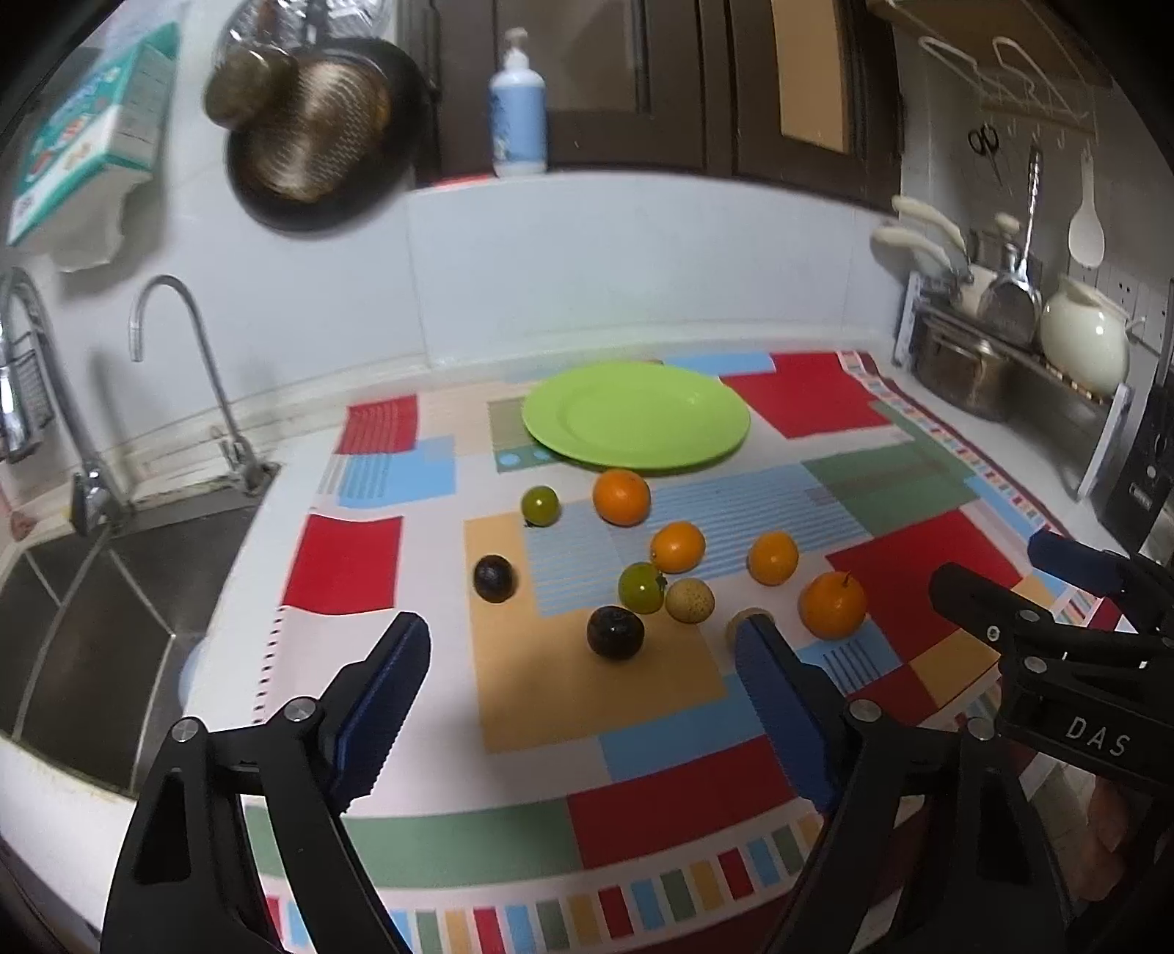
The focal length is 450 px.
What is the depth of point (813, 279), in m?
0.51
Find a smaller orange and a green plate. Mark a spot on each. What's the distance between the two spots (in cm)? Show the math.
Smaller orange: pixel (679, 544), depth ≈ 26.5 cm
Green plate: pixel (637, 415), depth ≈ 43.4 cm
Difference in the image plane ≈ 10.9 cm
Depth difference = 43.4 - 26.5 = 16.9 cm
Total distance = √(difference in the image plane² + depth difference²) = √(10.9² + 16.9²) = 20.1 cm
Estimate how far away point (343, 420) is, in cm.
46.8
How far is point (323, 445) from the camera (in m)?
0.44
